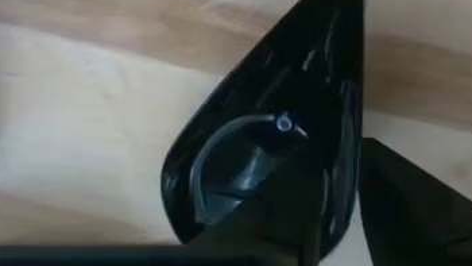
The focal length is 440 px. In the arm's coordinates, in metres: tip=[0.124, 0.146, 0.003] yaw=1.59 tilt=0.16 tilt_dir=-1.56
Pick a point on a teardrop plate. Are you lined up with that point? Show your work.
Teardrop plate: at (270, 126)
Where the gripper would land: (340, 156)
Error right in the image ≈ -0.015 m
Error up in the image ≈ 0.012 m
Image right, in the arm's axes = (cos(yaw), sin(yaw)) = (cos(1.59), sin(1.59)) = (-0.019, 1.000)
Image up, in the arm's axes = (-sin(yaw), cos(yaw)) = (-1.000, -0.019)
Move = error right × image right + error up × image up = -0.015 × (-0.019, 1.000) + 0.012 × (-1.000, -0.019) = (-0.012, -0.015) m
New position = tip + move = (0.124, 0.146) + (-0.012, -0.015) = (0.112, 0.131) m
Distance to move = √((-0.012)² + (-0.015)²) = 0.019 m
Lined up (within 0.02 m)? 0.019 < 0.02, so yes
